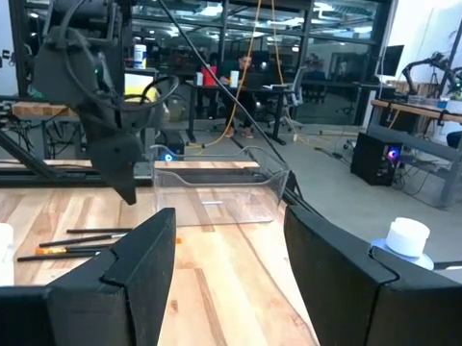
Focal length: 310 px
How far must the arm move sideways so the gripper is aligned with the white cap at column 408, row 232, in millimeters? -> Something like 152 mm to the right.
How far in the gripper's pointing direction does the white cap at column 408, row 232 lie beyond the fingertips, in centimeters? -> The white cap at column 408, row 232: 12.3 cm.
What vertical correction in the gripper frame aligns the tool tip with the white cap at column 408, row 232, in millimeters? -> Move 80 mm down.
